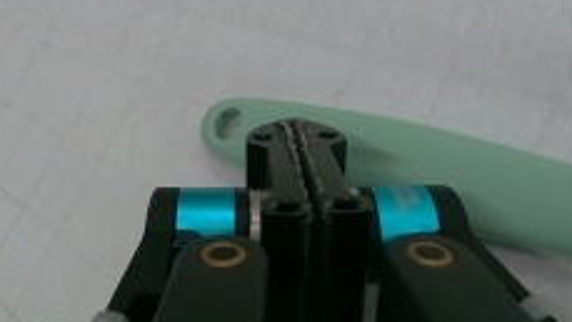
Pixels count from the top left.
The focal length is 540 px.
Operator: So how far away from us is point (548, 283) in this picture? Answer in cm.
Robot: 8.0 cm.
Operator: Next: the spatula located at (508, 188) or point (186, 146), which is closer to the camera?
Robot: The spatula located at (508, 188).
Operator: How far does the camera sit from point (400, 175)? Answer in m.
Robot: 0.091 m.
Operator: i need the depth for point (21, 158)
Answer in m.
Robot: 0.161 m.
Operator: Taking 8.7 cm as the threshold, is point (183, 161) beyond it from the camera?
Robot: Yes.
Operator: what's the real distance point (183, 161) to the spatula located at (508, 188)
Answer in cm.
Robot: 7.5 cm.
